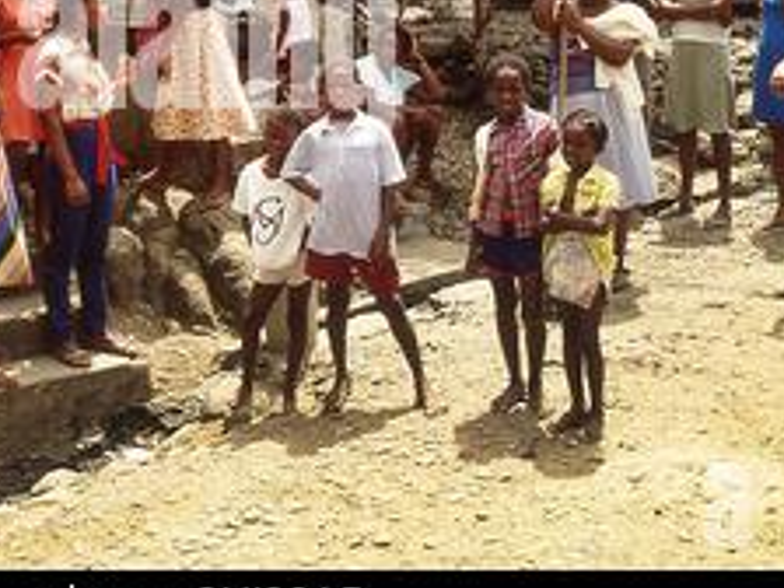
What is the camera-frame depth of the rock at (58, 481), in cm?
662.7
